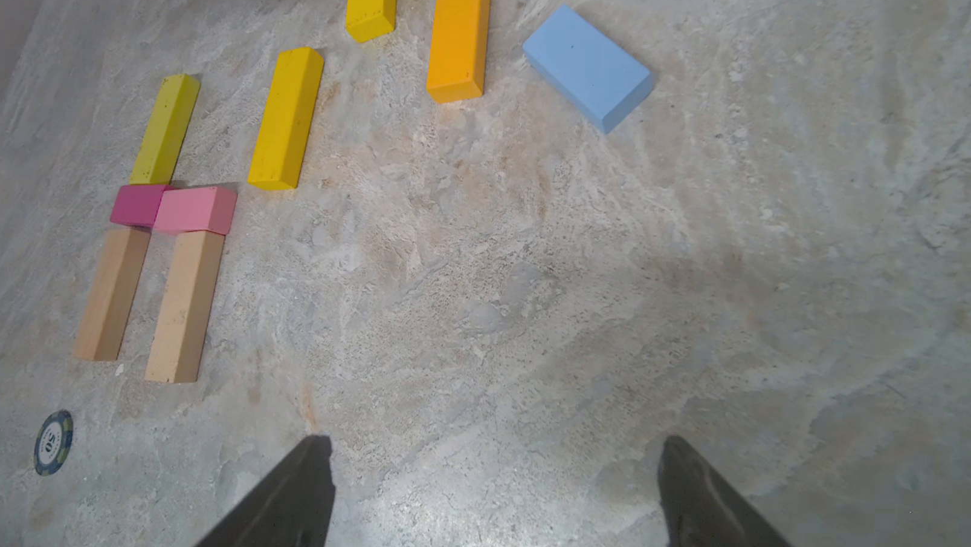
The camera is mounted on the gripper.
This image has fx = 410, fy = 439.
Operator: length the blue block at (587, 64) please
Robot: roughly 6.2 cm
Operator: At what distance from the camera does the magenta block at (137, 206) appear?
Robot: roughly 31.0 cm
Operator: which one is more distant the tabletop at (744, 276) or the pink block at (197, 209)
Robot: the pink block
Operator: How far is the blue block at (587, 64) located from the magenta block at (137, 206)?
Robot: roughly 34.1 cm
